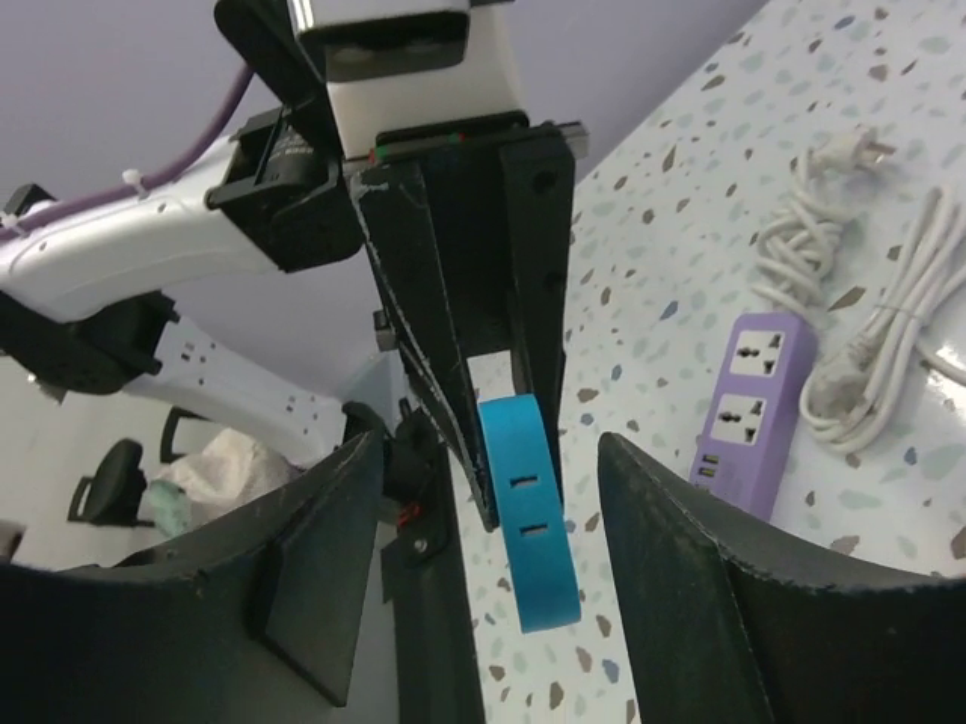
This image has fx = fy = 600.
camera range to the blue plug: 15.1 cm
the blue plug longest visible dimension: 6.1 cm
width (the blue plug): 1.6 cm
